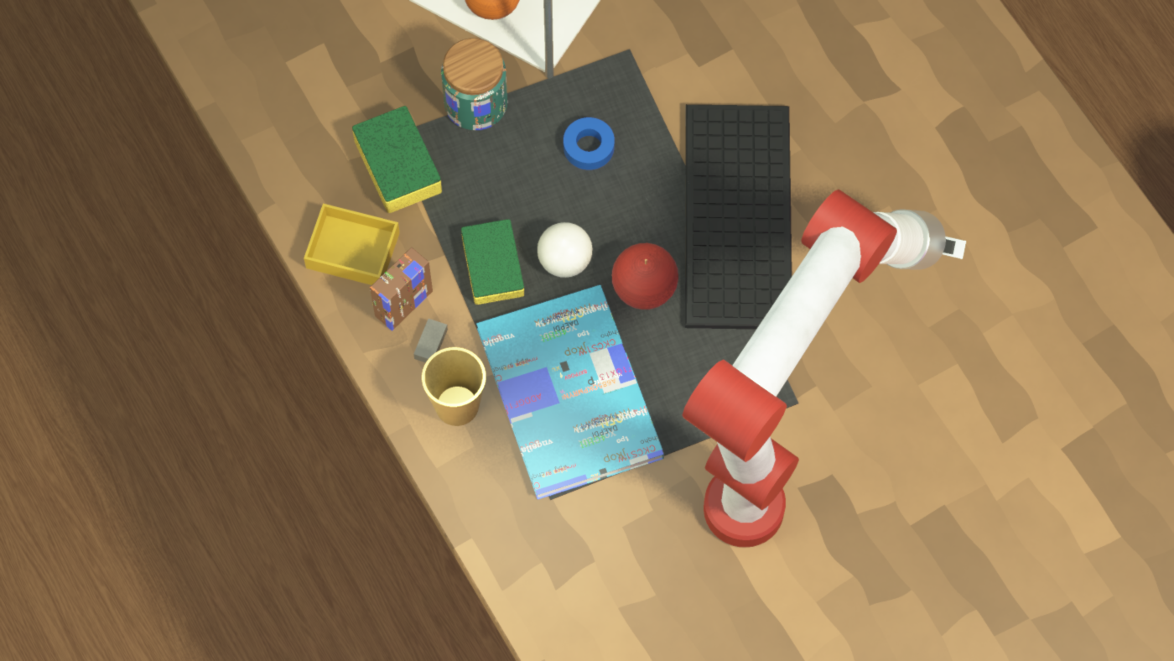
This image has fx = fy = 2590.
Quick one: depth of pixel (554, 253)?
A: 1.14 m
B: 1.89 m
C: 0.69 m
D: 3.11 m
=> D
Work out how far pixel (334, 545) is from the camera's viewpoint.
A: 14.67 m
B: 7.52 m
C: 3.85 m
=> C
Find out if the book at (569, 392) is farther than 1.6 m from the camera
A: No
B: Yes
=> B
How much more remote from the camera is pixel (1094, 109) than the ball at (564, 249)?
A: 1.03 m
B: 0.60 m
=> A
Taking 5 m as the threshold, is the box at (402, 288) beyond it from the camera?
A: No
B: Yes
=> A
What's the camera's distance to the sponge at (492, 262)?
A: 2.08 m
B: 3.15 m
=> B
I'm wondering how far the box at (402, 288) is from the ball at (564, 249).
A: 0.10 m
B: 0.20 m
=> B
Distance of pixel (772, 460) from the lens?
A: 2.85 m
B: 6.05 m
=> A
